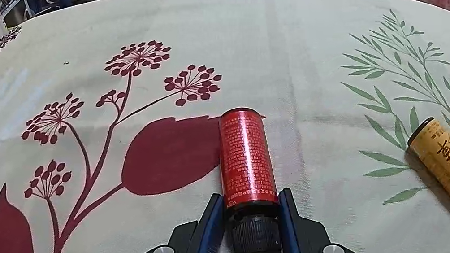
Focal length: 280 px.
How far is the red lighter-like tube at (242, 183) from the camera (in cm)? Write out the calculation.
Actual span ≈ 2.2 cm
Endpoints: (223, 186), (273, 180)
Apparent span = sqrt((273 - 223)^2 + (186 - 180)^2) = 50 px
Distance from the camera = focal length * actual span / apparent span = 280 * 2.2 / 50 = 12.3 cm
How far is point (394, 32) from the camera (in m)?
0.246
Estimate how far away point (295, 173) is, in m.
0.140
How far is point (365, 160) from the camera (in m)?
0.144
